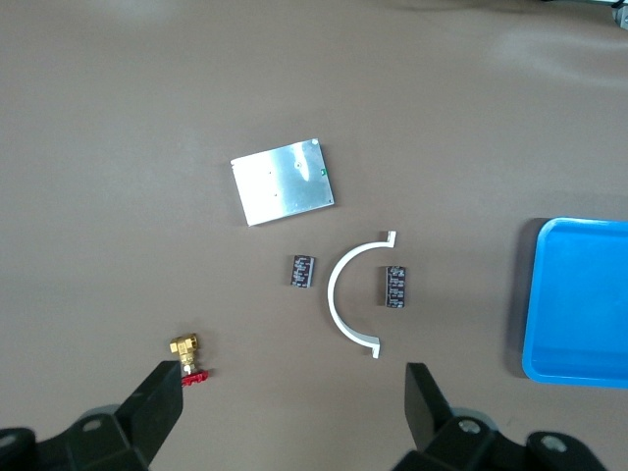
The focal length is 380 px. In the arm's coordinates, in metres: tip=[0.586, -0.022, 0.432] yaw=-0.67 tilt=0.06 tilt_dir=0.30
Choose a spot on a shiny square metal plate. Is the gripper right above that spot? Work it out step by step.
Shiny square metal plate: at (282, 182)
Where the gripper would land: (302, 270)
Gap right in the image ≈ -0.027 m
Gap up in the image ≈ 0.131 m
Image right, in the arm's axes = (cos(yaw), sin(yaw)) = (cos(-0.67), sin(-0.67)) = (0.784, -0.621)
Image up, in the arm's axes = (-sin(yaw), cos(yaw)) = (0.621, 0.784)
Move = gap right × image right + gap up × image up = -0.027 × (0.784, -0.621) + 0.131 × (0.621, 0.784) = (0.060, 0.119) m
Target = tip + move = (0.586, -0.022) + (0.060, 0.119) = (0.646, 0.097) m
Distance to move = √(0.060² + 0.119²) = 0.133 m
Lined up (within 0.02 m)? 0.133 ≥ 0.02, so no
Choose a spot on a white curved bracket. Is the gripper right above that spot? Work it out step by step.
White curved bracket: at (367, 340)
Where the gripper would land: (302, 270)
Gap right in the image ≈ 0.099 m
Gap up in the image ≈ -0.114 m
Image right, in the arm's axes = (cos(yaw), sin(yaw)) = (cos(-0.67), sin(-0.67)) = (0.784, -0.621)
Image up, in the arm's axes = (-sin(yaw), cos(yaw)) = (0.621, 0.784)
Move = gap right × image right + gap up × image up = 0.099 × (0.784, -0.621) + (-0.114) × (0.621, 0.784) = (0.007, -0.151) m
Target = tip + move = (0.586, -0.022) + (0.007, -0.151) = (0.593, -0.173) m
Distance to move = √(0.007² + (-0.151)²) = 0.151 m
Lined up (within 0.02 m)? 0.151 ≥ 0.02, so no
